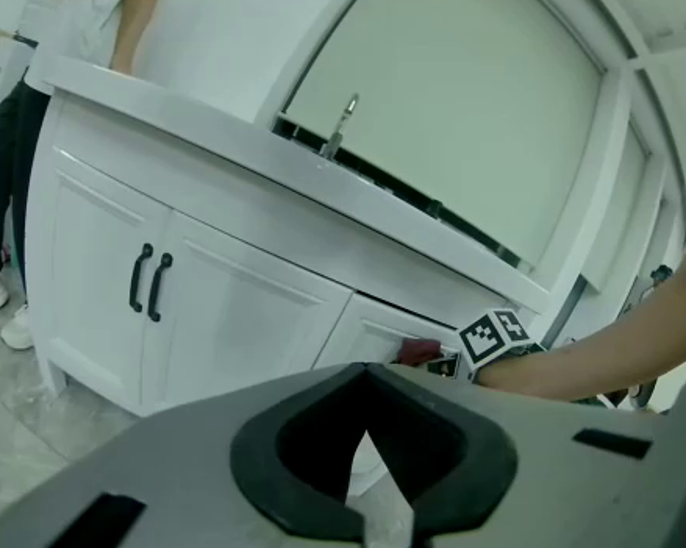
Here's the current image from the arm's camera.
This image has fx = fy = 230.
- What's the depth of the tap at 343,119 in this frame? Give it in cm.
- 57.7 cm
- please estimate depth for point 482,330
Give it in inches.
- 11.6 in
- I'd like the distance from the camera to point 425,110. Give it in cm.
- 81.7 cm
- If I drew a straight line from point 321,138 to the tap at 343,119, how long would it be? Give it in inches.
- 11.6 in
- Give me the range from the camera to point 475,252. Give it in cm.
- 31.4 cm
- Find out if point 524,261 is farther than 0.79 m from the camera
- Yes
